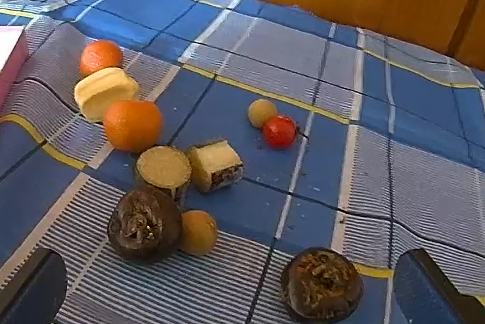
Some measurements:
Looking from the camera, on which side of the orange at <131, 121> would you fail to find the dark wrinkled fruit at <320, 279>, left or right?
left
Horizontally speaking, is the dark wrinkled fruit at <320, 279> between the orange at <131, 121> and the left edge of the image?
no
